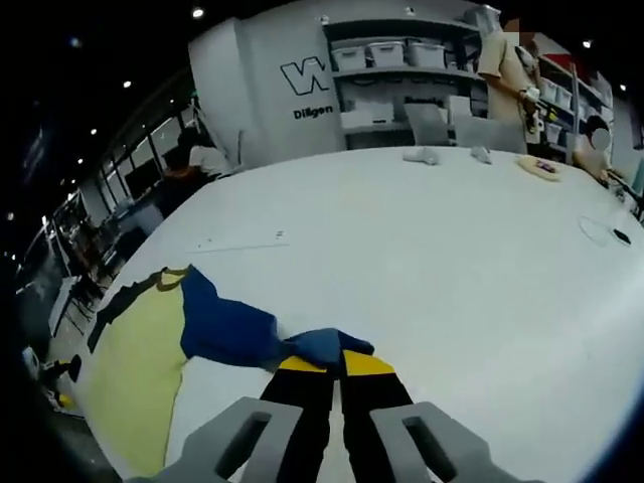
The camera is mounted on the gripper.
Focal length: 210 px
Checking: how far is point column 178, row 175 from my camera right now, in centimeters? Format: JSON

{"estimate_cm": 163.3}

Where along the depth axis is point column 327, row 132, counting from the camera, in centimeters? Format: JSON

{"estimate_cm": 220.9}

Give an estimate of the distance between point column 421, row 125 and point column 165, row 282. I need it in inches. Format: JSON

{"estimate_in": 70.1}

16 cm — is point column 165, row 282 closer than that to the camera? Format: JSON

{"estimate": false}

